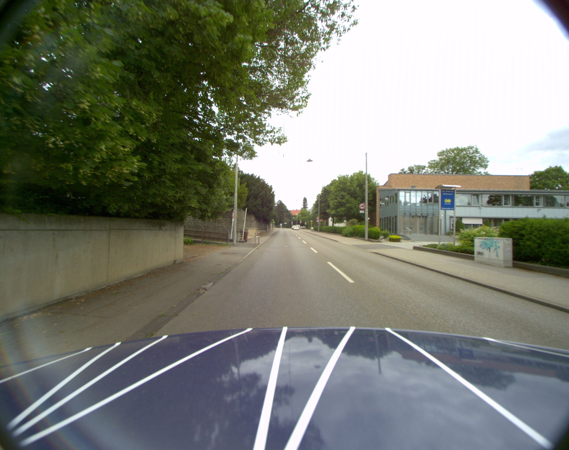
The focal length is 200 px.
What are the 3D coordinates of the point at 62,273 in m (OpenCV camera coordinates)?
(-3.94, 0.81, 3.54)

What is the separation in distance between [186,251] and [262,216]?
1677 cm

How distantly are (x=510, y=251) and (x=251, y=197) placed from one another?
79.9ft

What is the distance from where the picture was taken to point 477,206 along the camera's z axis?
81.5 feet

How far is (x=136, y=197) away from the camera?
3271 mm

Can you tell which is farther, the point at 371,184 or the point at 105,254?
the point at 371,184

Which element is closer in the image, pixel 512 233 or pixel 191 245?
pixel 512 233

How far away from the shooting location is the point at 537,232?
22.3 ft

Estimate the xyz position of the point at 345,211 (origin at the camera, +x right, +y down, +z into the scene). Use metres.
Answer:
(10.00, -2.68, 33.24)

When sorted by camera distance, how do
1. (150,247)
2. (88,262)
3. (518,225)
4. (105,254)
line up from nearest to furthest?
(88,262) → (105,254) → (150,247) → (518,225)

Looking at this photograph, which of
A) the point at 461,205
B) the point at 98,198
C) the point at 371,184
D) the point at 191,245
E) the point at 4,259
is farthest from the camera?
the point at 371,184

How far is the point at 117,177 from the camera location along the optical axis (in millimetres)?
2223

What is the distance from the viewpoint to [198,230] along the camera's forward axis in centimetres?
1525

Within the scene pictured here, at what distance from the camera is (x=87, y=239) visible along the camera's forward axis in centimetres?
397

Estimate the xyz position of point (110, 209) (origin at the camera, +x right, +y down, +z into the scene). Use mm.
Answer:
(-3393, -333, 3862)

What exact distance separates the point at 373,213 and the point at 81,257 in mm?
38348

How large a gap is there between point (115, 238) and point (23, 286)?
68.9 inches

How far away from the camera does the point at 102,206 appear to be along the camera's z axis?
3458mm

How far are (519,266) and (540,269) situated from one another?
585 mm

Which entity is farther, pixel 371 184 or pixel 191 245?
pixel 371 184

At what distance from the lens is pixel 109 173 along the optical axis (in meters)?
2.23

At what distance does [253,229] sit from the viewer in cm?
2723

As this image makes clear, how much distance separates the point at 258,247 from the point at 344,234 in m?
16.1
